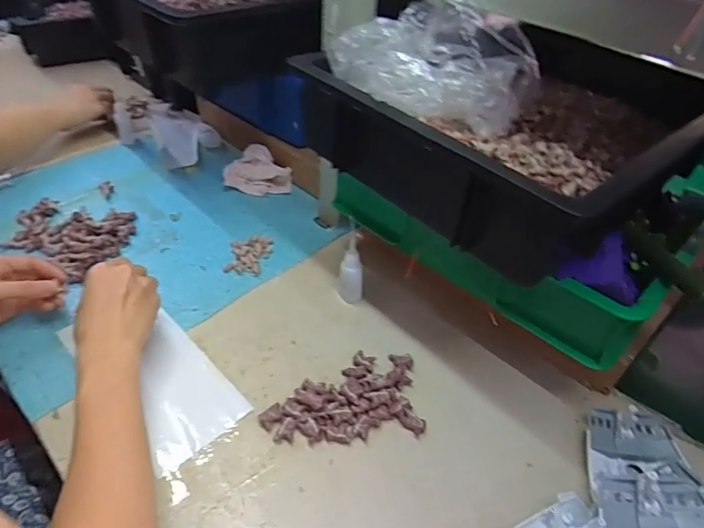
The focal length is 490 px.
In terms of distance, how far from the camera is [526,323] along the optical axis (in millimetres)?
482

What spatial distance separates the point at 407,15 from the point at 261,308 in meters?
0.347

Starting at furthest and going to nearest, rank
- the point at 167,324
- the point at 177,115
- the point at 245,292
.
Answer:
the point at 177,115, the point at 245,292, the point at 167,324

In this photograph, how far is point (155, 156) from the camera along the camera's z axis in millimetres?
791

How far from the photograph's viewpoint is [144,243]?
2.103 feet

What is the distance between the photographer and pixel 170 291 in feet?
1.896

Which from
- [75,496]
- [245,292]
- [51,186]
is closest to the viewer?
[75,496]

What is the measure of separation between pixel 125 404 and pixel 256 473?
125 millimetres

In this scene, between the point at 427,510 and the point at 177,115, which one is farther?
the point at 177,115

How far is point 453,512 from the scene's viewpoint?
1.361 ft

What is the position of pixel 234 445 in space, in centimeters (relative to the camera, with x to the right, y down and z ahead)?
(-10.5, 16.1, 44.0)

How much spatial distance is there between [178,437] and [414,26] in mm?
443

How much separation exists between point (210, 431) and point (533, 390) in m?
0.323

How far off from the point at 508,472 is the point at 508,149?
0.949 ft

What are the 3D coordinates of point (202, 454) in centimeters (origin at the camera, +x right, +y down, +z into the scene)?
(-12.9, 16.5, 42.7)

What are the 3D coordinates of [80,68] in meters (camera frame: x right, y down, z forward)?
(-0.580, -0.417, 1.057)

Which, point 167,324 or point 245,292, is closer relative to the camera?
point 167,324

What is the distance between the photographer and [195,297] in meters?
0.574

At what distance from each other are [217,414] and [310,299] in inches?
7.00

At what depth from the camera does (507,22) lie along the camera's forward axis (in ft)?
1.381

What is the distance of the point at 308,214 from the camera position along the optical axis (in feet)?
2.339

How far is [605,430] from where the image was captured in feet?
1.517

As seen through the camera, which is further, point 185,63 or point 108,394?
point 185,63
